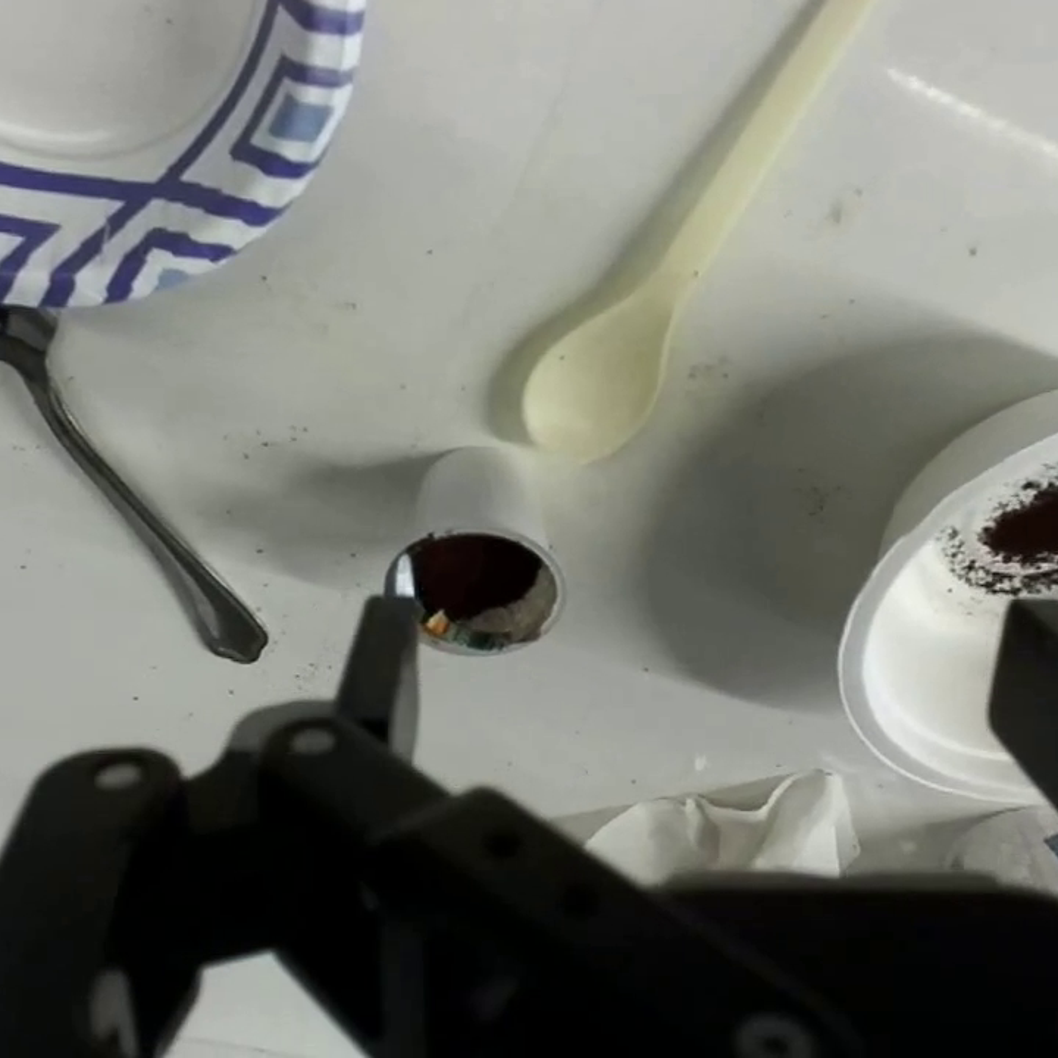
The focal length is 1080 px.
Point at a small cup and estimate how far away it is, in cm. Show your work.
Pixel: (476, 567)
Endpoints: (434, 465), (500, 652)
Span in the image = √((500 − 434)² + (652 − 465)²) = 198 px
Real span ≈ 5.8 cm
Distance = focal length × real span / span in the image = 1080 × 5.8 / 198 = 31.6 cm
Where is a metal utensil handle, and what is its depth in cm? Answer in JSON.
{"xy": [235, 637], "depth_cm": 36.7}
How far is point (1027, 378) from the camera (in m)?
0.31
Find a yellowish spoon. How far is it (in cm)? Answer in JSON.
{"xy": [601, 347], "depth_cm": 29.5}
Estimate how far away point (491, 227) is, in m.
0.28
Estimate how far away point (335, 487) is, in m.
0.33
